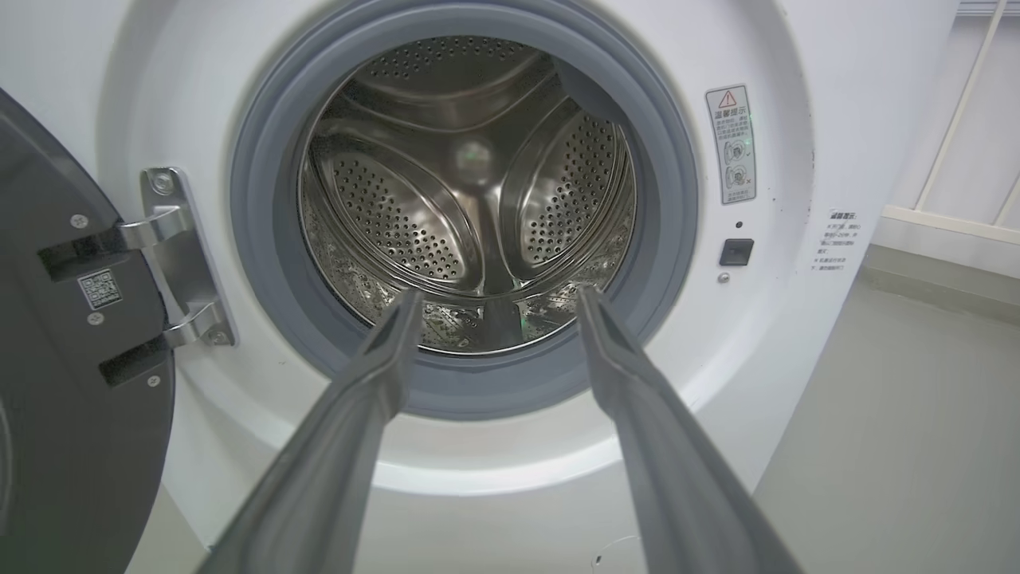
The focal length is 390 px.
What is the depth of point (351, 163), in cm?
65.1
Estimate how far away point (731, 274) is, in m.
0.315
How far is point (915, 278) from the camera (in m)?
1.263
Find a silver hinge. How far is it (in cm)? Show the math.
Location: (164, 233)
Edge pixels: (141, 172), (194, 340)
Apparent size = sqrt((194 - 141)^2 + (340 - 172)^2) = 176 px
Actual size: about 12.2 cm
Depth = focal length * actual size / apparent size = 390 * 12.2 / 176 = 27.0 cm
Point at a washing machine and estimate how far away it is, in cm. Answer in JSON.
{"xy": [487, 152], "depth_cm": 63.9}
